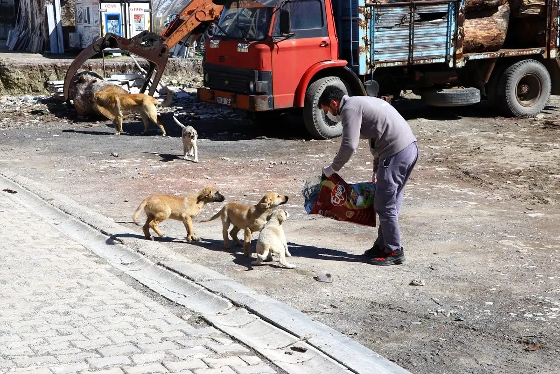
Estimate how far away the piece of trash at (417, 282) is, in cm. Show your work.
Edges: (410, 282), (425, 283)
True size ≈ 12.6 cm
Size in pixels = √((425 − 410)² + (283 − 282)²) = 15 px
Focal length ≈ 670 px
Distance from the camera = focal length × true size ÷ size in pixels = 670 × 12.6 ÷ 15 = 562.8 cm
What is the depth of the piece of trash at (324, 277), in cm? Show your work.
Edges: (316, 276), (332, 278)
True size ≈ 13.7 cm
Size in pixels = √((332 − 316)² + (278 − 276)²) = 16 px
Distance from the camera = focal length × true size ÷ size in pixels = 670 × 13.7 ÷ 16 = 573.7 cm
